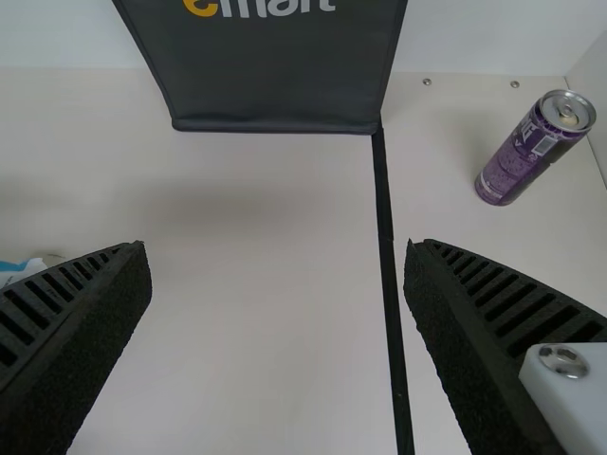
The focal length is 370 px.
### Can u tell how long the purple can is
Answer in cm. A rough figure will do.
~16 cm

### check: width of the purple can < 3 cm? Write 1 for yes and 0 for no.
0

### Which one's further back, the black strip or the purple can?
the black strip

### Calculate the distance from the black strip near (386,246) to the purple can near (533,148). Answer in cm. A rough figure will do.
~19 cm

